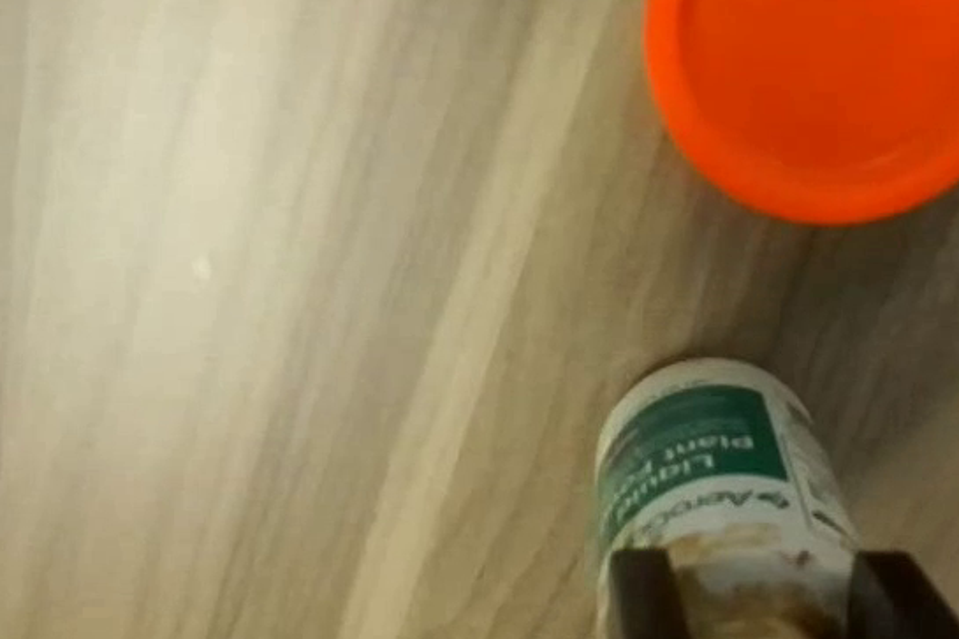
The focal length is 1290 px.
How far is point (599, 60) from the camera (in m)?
0.217
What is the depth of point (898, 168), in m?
0.169
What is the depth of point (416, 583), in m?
0.264
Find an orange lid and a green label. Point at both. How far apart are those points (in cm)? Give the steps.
Orange lid: at (852, 6), depth ~ 16.5 cm
Green label: at (704, 437), depth ~ 20.3 cm
Difference across the image ~ 5.6 cm
Depth difference = 20.3 - 16.5 = 3.8 cm
Total distance = sqrt(difference across the image**2 + depth difference**2) = sqrt(5.6**2 + 3.8**2) = 6.8 cm
